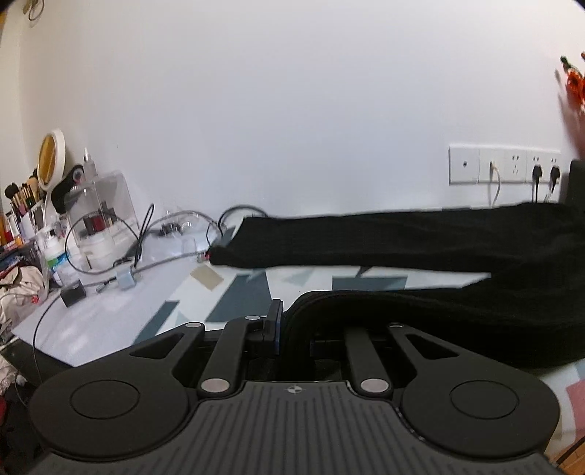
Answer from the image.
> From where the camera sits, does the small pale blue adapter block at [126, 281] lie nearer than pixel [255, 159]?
Yes.
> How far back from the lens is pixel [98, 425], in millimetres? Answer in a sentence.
Relative to the camera, pixel [98, 425] sits at a depth of 38 millimetres.
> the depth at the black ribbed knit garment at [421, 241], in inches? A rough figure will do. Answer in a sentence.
In camera coordinates, the black ribbed knit garment at [421, 241] has a depth of 18 inches.
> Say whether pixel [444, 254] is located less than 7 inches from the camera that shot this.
No.
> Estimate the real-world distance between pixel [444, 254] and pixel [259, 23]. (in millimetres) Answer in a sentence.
Between pixel [444, 254] and pixel [259, 23], the distance is 620 millimetres.
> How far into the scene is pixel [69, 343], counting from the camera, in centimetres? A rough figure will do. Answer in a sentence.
From where the picture was taken, pixel [69, 343] is about 36 centimetres away.
